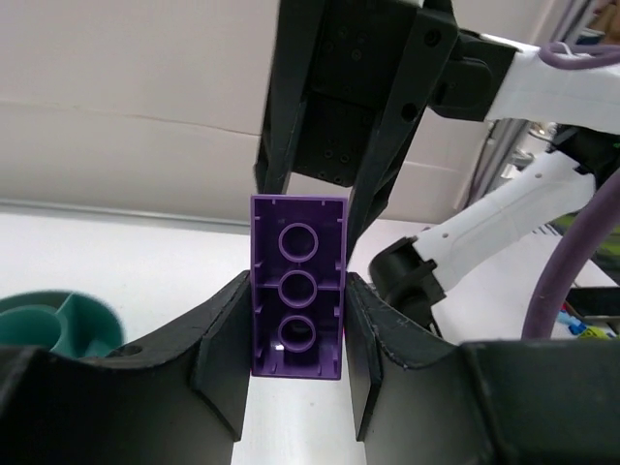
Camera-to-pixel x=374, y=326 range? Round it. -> 9 cm
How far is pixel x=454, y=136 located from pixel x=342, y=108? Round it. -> 58 cm
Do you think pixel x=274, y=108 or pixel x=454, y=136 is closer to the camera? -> pixel x=274, y=108
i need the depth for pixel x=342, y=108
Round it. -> 20 cm
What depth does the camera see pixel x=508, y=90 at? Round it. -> 29 cm
